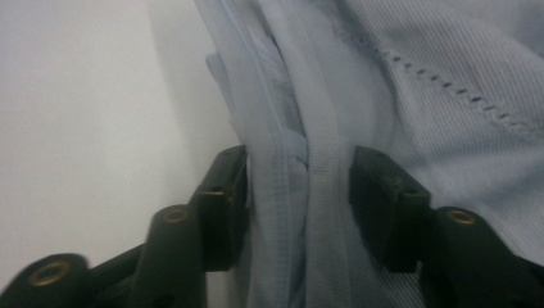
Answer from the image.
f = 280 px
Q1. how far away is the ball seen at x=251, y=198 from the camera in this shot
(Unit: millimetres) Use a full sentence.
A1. I can't tell, because I don't see any ball.

